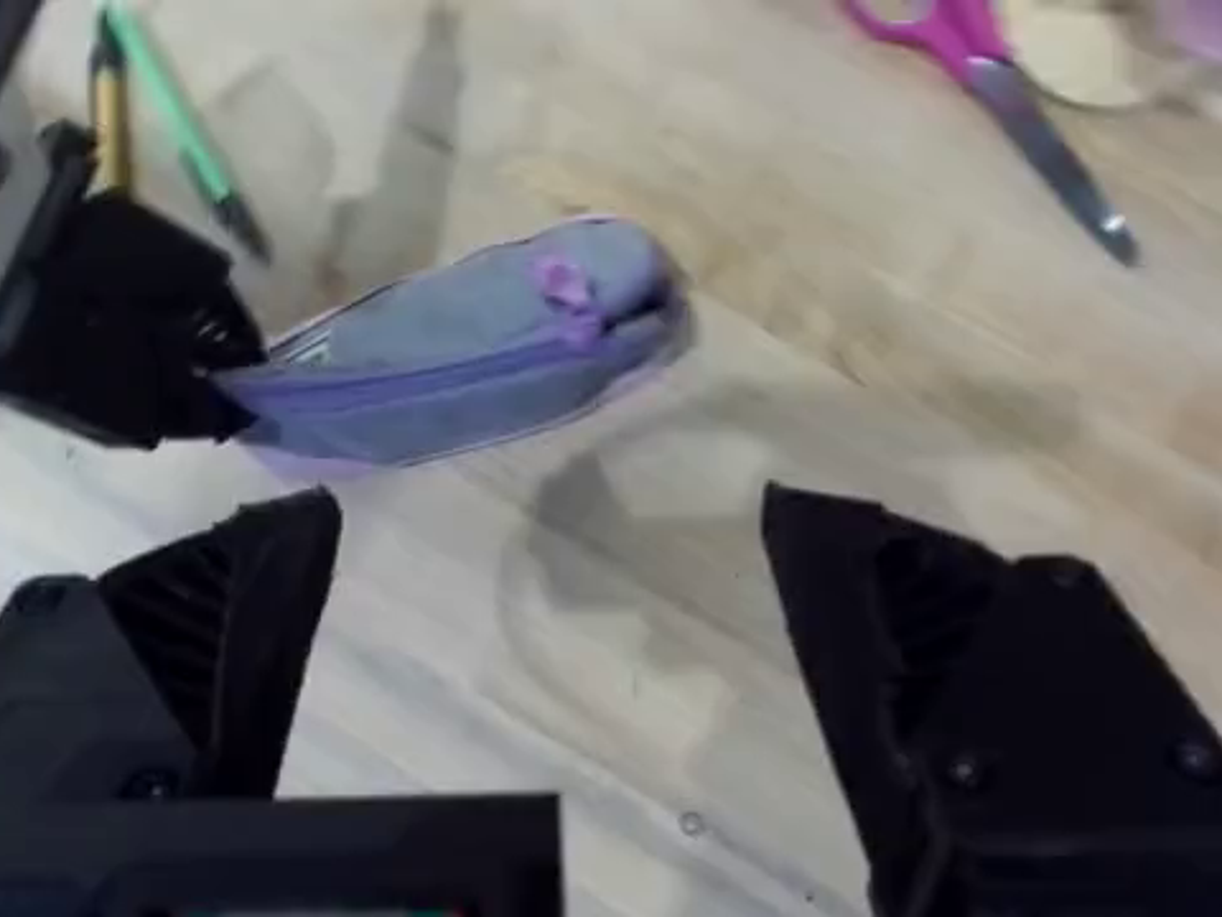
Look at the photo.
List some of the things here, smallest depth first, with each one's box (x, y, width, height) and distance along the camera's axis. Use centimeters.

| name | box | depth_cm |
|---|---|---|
| beige round object | [998, 0, 196, 107] | 42.1 |
| pink scissors | [843, 0, 295, 265] | 42.3 |
| green pen | [102, 0, 165, 262] | 46.3 |

